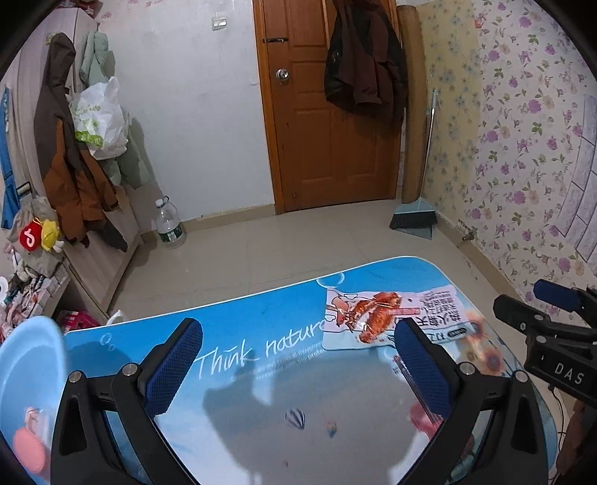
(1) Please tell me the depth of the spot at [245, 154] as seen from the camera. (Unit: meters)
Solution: 1.278 meters
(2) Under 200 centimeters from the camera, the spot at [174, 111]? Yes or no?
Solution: yes
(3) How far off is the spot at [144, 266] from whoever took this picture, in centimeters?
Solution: 123.3 centimeters
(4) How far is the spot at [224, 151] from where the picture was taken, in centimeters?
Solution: 123.7 centimeters
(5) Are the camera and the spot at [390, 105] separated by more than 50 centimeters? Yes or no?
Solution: yes
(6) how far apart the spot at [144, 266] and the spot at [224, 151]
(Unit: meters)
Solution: 0.882 meters
